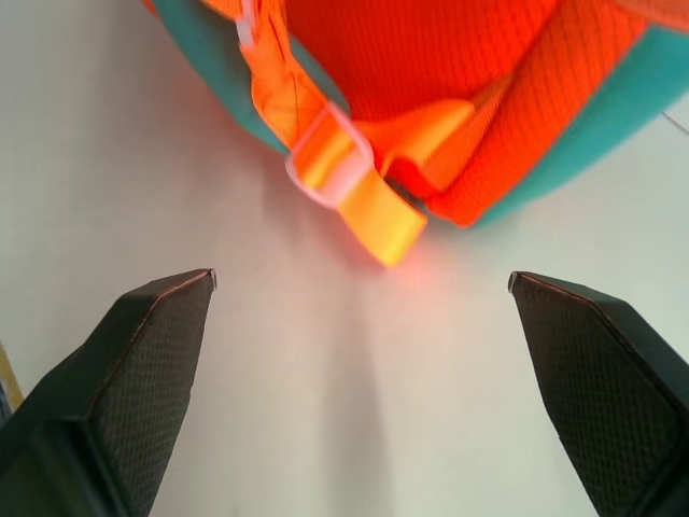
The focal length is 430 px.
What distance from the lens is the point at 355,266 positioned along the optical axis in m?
0.18

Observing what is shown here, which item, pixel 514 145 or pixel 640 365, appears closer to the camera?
pixel 640 365

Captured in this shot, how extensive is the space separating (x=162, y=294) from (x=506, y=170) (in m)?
0.12

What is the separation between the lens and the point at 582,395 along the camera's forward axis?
0.07 metres

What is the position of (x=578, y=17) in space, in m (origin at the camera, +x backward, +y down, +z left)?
(-0.101, -0.058, -0.058)

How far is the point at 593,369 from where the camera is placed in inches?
2.75

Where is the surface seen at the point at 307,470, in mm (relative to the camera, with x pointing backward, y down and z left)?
(-142, 71, 11)

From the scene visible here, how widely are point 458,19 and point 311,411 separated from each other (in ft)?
0.44

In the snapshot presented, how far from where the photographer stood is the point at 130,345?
63 millimetres

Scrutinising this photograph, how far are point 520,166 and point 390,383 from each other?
0.09 metres

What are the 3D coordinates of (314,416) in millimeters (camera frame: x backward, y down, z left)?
(-152, 57, 9)

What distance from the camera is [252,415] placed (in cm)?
14.7

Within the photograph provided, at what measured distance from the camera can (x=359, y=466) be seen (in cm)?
14.6

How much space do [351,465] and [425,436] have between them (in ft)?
0.09

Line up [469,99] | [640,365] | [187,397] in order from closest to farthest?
[640,365] → [187,397] → [469,99]

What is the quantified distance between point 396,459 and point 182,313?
4.06 inches

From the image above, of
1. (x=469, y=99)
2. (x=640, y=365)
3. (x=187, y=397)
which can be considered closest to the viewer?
(x=640, y=365)

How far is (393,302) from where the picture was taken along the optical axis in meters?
0.17

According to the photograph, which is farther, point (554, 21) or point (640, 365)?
point (554, 21)

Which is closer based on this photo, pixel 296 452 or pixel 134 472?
pixel 134 472

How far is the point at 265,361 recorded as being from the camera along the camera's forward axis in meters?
0.16

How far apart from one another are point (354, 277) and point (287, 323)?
34 mm

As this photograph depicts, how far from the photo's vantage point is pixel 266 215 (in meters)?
0.18
